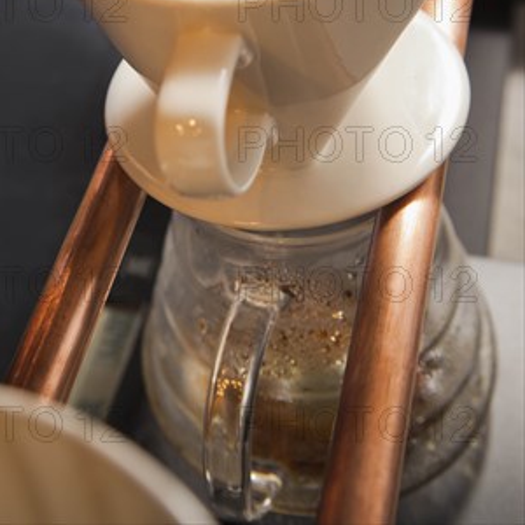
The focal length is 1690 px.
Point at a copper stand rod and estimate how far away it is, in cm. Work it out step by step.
Position in the image: (77, 284)
Edges: (35, 391), (121, 168)
Apparent size = √((121 - 35)² + (391 - 168)²) = 239 px
Real size ≈ 6.0 cm
Distance = focal length · real size / apparent size = 1690 · 6.0 / 239 = 42.4 cm
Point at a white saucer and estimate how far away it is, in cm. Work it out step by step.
Position in the image: (350, 158)
Edges: (130, 175), (466, 116)
Apparent size = √((466 - 130)² + (175 - 116)²) = 341 px
Real size ≈ 9.1 cm
Distance = focal length · real size / apparent size = 1690 · 9.1 / 341 = 45.1 cm
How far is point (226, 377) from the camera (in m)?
0.426
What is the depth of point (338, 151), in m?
0.452
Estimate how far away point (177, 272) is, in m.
0.484
